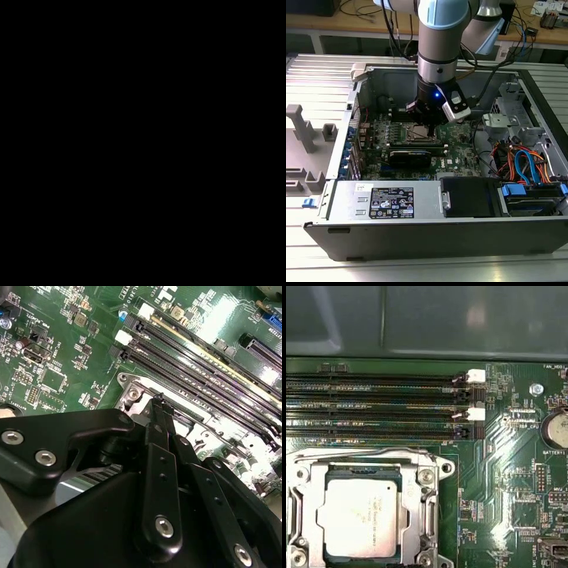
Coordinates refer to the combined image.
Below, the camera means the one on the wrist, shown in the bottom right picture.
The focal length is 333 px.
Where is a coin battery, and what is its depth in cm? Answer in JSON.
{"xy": [563, 432], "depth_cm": 18.6}
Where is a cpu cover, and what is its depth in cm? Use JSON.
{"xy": [425, 512], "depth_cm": 18.3}
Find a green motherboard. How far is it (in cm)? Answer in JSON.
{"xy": [515, 484], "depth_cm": 19.0}
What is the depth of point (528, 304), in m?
0.128
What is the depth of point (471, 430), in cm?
17.6
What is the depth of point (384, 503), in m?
0.181
